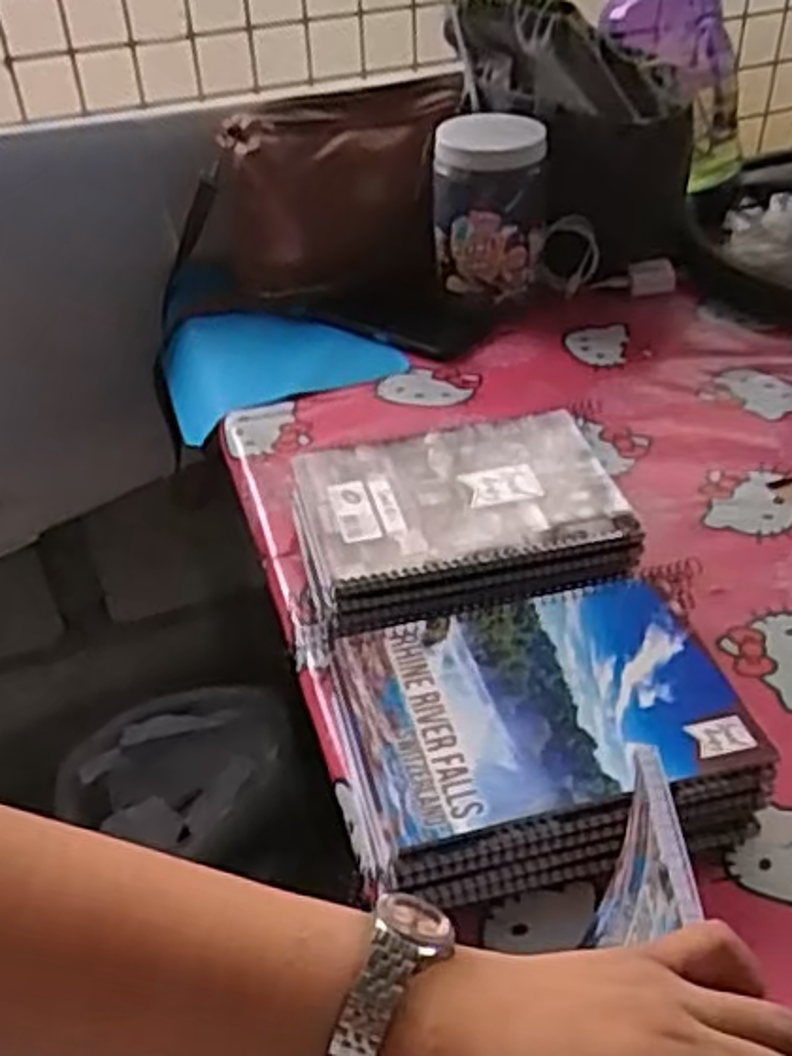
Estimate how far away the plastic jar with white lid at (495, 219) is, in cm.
96.6
